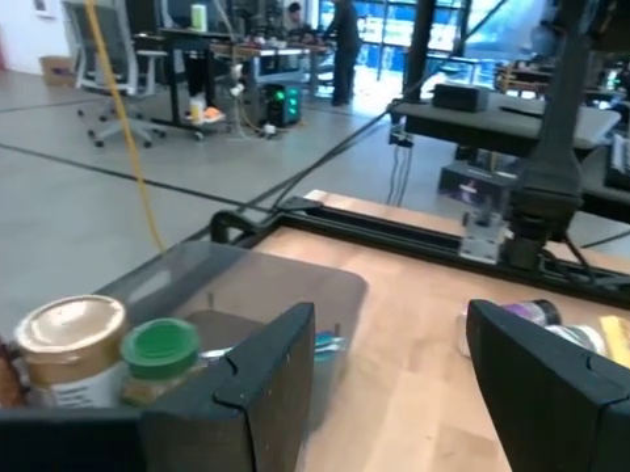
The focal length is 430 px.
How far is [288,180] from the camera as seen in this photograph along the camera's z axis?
340.3 cm

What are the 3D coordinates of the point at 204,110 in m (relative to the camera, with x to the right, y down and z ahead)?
(-1.077, -1.228, 4.269)

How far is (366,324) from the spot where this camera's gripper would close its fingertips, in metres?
0.374

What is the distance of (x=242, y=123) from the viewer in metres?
4.584

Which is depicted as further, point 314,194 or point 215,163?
point 215,163

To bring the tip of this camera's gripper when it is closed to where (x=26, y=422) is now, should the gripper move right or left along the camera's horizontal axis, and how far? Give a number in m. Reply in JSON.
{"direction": "left", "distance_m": 0.043}

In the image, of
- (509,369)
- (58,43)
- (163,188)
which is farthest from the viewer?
(58,43)

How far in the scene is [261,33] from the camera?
4705 mm

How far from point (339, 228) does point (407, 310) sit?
20.0cm

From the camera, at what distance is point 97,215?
2638 mm

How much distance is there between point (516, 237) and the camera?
0.565 metres

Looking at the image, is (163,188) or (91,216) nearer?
(91,216)

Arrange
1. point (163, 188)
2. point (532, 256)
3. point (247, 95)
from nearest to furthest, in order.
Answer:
1. point (532, 256)
2. point (163, 188)
3. point (247, 95)

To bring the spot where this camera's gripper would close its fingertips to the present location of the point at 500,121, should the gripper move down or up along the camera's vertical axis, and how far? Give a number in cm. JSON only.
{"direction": "up", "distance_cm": 26.9}

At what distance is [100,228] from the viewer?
8.151 ft

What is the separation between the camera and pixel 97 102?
494.8cm

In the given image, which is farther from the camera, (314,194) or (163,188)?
(163,188)

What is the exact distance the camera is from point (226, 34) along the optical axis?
4113 mm

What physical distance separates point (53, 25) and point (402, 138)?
18.741 ft

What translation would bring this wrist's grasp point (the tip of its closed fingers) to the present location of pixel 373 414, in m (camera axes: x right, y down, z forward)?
(0.031, 0.133, 0.249)

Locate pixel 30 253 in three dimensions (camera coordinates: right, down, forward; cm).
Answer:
(-140.3, 8.9, 220.7)

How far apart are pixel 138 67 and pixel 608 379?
14.657ft

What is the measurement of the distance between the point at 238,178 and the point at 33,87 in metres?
3.674

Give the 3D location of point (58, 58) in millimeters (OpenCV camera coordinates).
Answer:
(-3023, -2104, 5261)

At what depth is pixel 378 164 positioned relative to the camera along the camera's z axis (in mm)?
3886

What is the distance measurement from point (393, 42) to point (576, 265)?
477.2cm

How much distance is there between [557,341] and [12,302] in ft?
7.236
